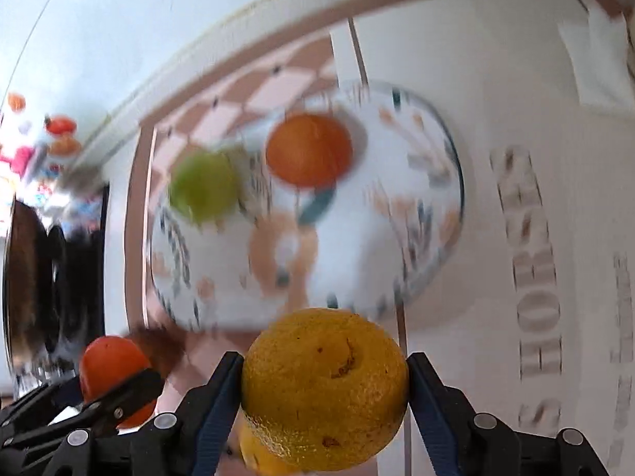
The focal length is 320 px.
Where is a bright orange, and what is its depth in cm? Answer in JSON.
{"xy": [310, 147], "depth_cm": 17.3}
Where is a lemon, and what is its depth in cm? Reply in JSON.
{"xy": [324, 378], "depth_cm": 8.8}
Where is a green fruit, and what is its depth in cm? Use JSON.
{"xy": [203, 189], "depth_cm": 22.0}
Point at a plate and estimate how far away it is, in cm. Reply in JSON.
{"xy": [358, 245], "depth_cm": 20.4}
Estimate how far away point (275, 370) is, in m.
0.092
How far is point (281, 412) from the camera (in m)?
0.088
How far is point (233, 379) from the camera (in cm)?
9.8
